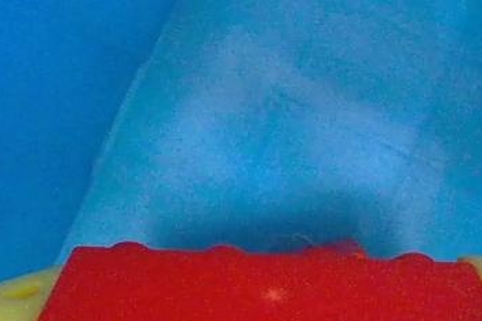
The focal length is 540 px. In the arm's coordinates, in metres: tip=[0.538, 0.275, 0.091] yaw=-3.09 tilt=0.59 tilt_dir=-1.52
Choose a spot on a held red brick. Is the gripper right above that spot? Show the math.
Held red brick: pixel (273, 316)
Going straight down, the gripper lands at: (266, 292)
Offset right in the picture ≈ 0.001 m
Offset up in the picture ≈ 0.003 m
Picture right, in the arm's axes = (cos(yaw), sin(yaw)) = (cos(-3.09), sin(-3.09)) = (-0.999, -0.052)
Picture up, in the arm's axes = (-sin(yaw), cos(yaw)) = (0.052, -0.999)
Move = offset right × picture right + offset up × picture up = 0.001 × (-0.999, -0.052) + 0.003 × (0.052, -0.999) = (-0.001, -0.003) m
Goal = tip + move = (0.538, 0.275) + (-0.001, -0.003) = (0.537, 0.272) m
Distance to move = √((-0.001)² + (-0.003)²) = 0.003 m
Lined up (within 0.02 m)? 0.003 < 0.02, so yes
